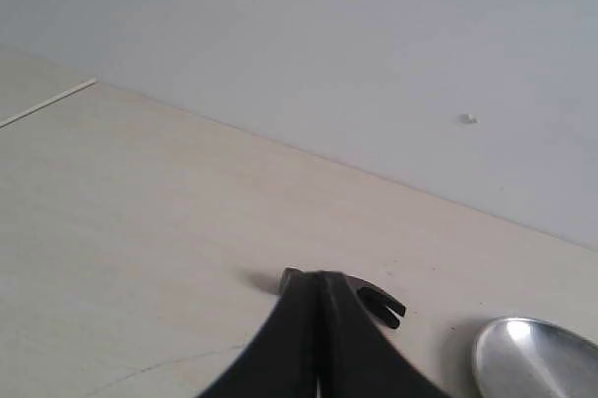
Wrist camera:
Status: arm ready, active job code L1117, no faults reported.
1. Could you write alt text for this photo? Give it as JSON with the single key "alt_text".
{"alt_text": "A dark gripper above a pale tabletop with a black object and a shiny metal item near a plain wall"}
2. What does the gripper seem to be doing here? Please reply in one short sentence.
It seems to be reaching toward a dark object on the table, perhaps to pick it up.
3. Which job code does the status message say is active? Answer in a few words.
Job code L1117
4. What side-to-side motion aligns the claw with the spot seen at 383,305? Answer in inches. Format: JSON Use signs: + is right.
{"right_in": 2.4}
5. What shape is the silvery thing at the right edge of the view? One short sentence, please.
It looks round with a curved rim, though the edge of the photo cuts it off.
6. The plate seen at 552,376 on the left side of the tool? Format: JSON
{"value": false}
